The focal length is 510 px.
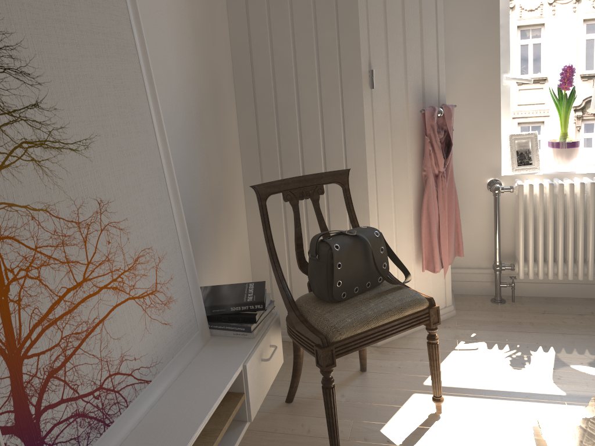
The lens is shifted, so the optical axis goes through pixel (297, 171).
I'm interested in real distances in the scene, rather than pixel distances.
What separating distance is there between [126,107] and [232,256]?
107cm

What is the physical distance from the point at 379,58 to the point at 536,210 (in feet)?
4.02

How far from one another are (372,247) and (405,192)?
653 mm

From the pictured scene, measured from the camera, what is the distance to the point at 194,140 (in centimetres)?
201

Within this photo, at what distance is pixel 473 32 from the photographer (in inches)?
108

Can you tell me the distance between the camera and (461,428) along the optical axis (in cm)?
184

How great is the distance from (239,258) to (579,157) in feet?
6.60

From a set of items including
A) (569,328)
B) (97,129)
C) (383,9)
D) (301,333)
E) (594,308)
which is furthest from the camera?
(594,308)

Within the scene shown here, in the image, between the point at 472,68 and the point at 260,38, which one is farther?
the point at 472,68

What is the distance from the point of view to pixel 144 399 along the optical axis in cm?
135

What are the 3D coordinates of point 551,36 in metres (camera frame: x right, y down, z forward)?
(1.42, -0.76, 2.87)

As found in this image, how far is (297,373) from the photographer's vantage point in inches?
79.6

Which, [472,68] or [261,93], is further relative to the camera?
[472,68]

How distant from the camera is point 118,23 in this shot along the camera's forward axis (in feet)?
4.84

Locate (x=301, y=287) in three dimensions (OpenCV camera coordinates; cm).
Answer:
(2, 57, 253)

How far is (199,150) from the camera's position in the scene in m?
2.05

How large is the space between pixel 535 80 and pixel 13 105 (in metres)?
2.72

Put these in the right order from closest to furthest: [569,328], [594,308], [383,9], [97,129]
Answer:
[97,129]
[383,9]
[569,328]
[594,308]

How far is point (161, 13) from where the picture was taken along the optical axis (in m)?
1.79

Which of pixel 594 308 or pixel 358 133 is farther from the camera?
pixel 594 308

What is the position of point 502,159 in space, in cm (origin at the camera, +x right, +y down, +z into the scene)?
(121, -7, 304)

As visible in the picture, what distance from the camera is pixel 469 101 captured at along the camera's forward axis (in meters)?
2.80

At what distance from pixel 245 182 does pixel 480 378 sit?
4.43 ft
